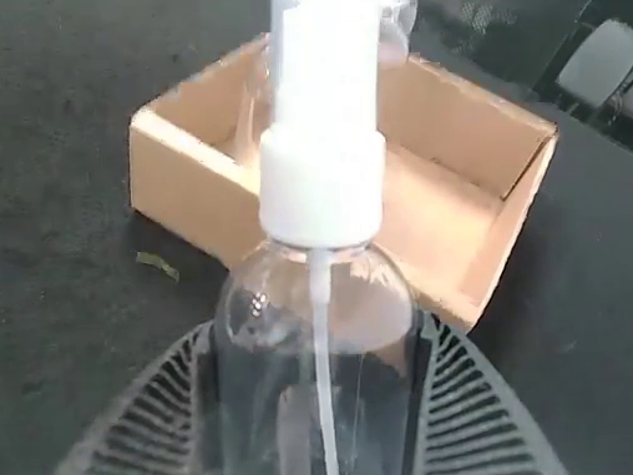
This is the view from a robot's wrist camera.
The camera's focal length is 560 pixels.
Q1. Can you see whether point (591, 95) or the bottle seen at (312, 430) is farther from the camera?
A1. point (591, 95)

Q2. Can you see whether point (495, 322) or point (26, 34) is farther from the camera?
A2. point (26, 34)

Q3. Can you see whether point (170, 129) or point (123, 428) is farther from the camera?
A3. point (170, 129)

